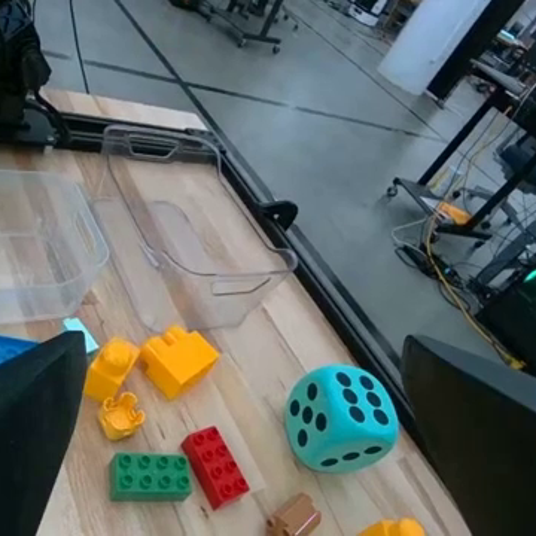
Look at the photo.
Need depth of the cyan die from the camera. Report lengths in cm. Format: JSON Answer: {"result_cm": 44.6}
Operator here: in the gripper camera, should I jog up or down to aim at the cyan die? Format: JSON Answer: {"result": "down"}
Does the cyan die lie on the left-hand or right-hand side of the gripper? Format: JSON Answer: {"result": "right"}
